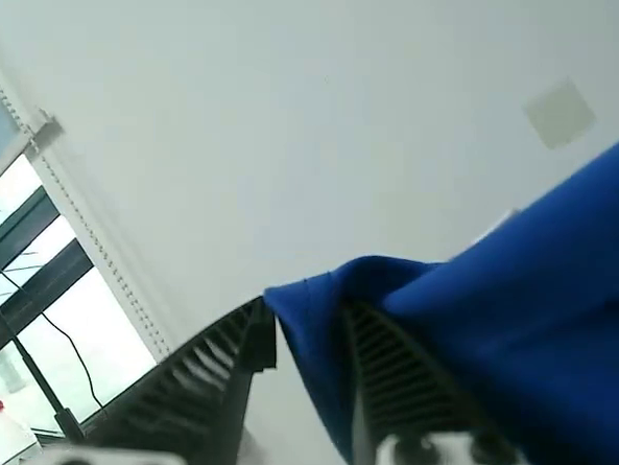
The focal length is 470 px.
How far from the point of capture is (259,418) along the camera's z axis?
634mm

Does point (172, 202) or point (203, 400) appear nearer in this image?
point (203, 400)

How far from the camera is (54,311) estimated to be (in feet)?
7.02

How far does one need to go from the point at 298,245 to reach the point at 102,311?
1.72m

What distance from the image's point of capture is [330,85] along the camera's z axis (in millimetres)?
630

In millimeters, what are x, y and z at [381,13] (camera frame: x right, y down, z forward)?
(93, -285, 612)

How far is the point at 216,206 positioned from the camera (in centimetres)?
67.5

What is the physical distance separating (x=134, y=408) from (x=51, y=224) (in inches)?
91.06

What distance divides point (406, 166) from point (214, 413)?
1.789 feet

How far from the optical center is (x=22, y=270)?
2156mm

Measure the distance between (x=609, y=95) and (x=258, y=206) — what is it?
445 mm

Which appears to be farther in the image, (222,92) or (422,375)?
(222,92)

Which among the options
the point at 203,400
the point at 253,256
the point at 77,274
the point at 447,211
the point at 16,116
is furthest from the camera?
the point at 77,274

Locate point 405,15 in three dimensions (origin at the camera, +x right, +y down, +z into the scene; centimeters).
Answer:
(12.3, -27.8, 60.4)

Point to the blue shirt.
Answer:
(512, 287)

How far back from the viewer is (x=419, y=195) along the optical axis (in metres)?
0.60

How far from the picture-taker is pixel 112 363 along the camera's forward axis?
6.725ft

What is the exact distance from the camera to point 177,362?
0.10m
